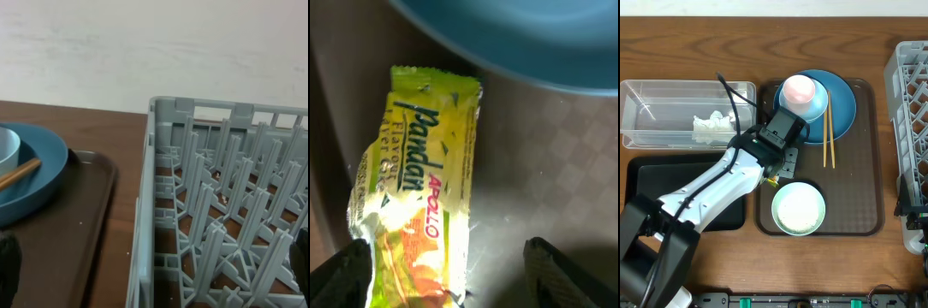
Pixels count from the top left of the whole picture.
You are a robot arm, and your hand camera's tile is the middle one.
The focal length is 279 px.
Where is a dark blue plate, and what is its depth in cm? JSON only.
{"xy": [554, 43], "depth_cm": 13.2}
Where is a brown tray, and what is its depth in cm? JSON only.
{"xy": [580, 171], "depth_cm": 14.2}
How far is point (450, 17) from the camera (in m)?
0.123
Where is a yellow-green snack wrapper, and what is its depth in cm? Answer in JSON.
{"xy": [418, 188], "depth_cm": 13.6}
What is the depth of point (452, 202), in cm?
12.8
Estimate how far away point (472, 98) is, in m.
0.121
